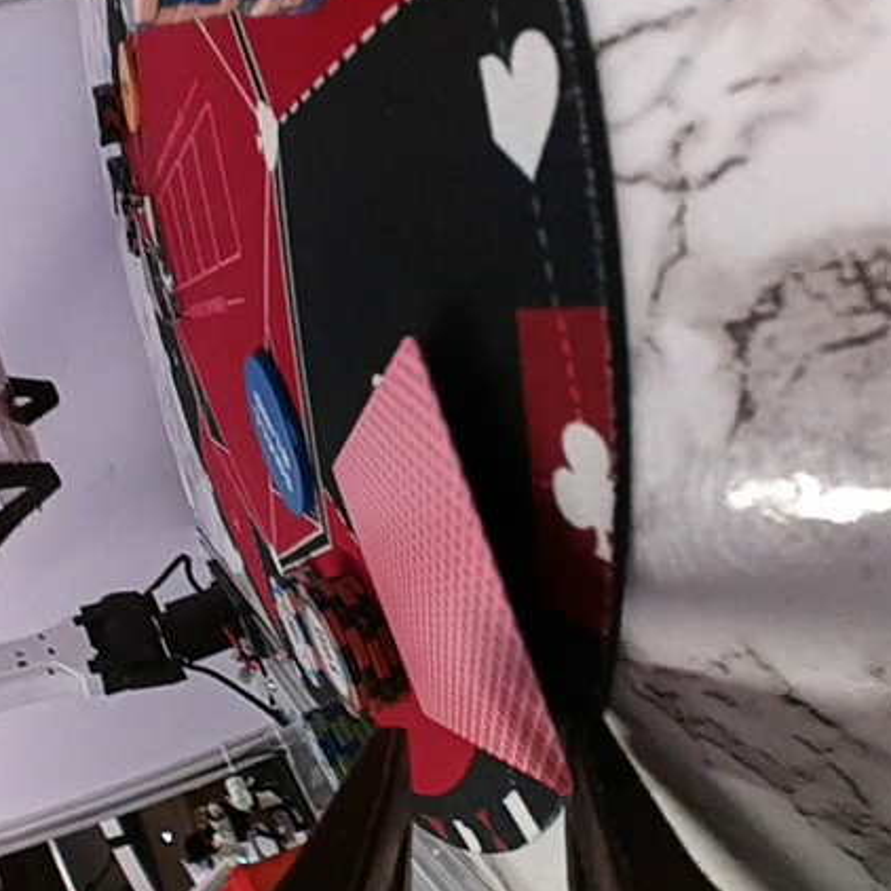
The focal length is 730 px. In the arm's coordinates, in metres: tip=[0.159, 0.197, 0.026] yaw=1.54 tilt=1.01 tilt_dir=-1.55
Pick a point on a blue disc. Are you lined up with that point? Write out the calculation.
Blue disc: pixel (275, 416)
Where the gripper would land if lowered straight down: (530, 731)
Offset right in the picture ≈ -0.123 m
Offset up in the picture ≈ -0.010 m, ignoring height (the point only appears above the landing spot because of the viewpoint)
Picture right, in the arm's axes = (cos(yaw), sin(yaw)) = (cos(1.54), sin(1.54)) = (0.031, 1.000)
Picture up, in the arm's axes = (-sin(yaw), cos(yaw)) = (-1.000, 0.031)
Move = offset right × picture right + offset up × picture up = -0.123 × (0.031, 1.000) + (-0.010) × (-1.000, 0.031) = (0.006, -0.123) m
Target = tip + move = (0.159, 0.197) + (0.006, -0.123) = (0.165, 0.074) m
Length of the move = √(0.006² + (-0.123)²) = 0.123 m
Lined up (within 0.02 m)? 0.123 ≥ 0.02, so no
